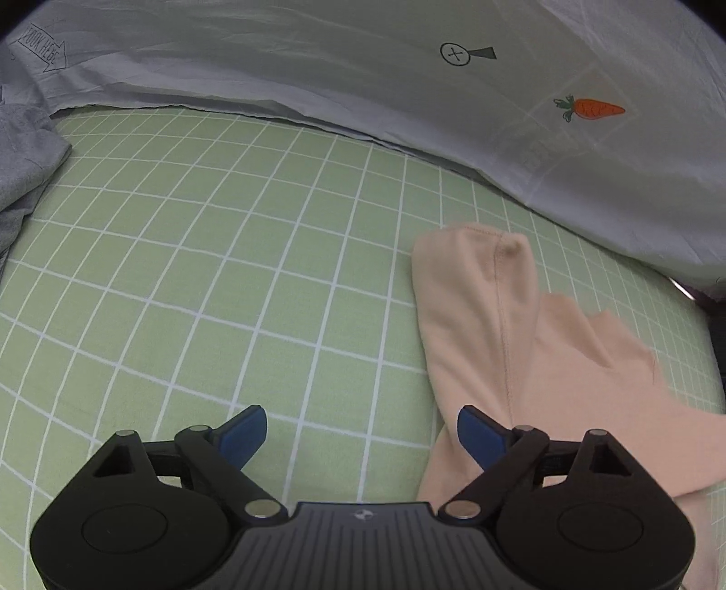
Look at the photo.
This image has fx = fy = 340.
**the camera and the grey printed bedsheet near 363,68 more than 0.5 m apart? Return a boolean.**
false

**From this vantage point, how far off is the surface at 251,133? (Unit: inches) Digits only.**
11.4

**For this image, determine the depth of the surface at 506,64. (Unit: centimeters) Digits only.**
21.0

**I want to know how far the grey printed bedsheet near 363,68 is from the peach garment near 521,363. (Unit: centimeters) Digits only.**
30.4

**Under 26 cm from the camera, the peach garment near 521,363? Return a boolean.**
true

